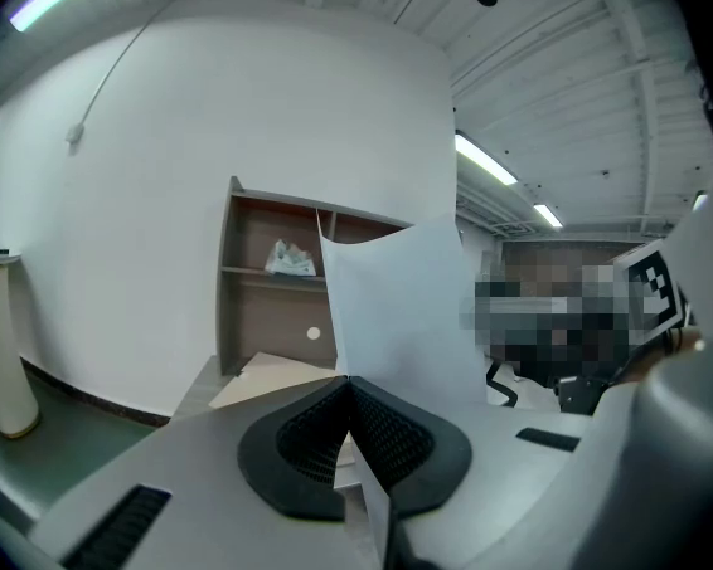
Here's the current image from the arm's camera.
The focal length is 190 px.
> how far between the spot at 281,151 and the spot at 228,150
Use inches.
7.8
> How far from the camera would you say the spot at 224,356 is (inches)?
20.1
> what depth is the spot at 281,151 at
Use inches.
23.0
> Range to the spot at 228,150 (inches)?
20.2
